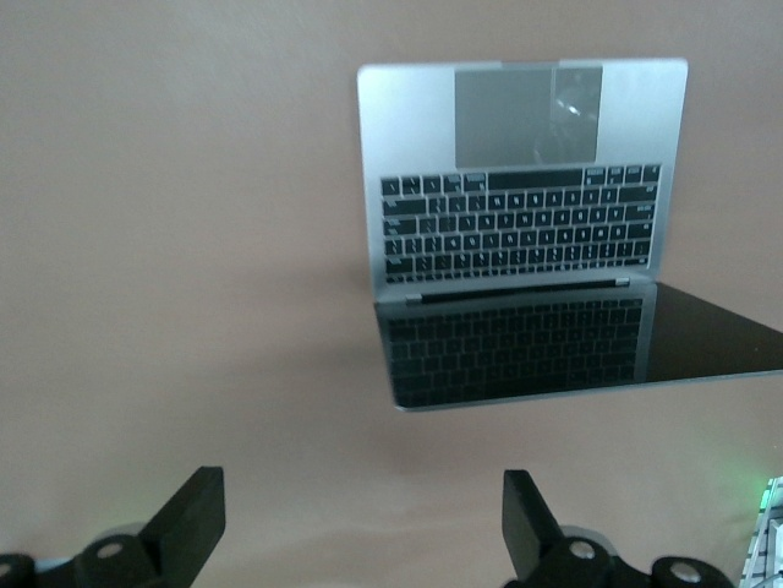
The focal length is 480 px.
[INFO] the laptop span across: 11.9 inches
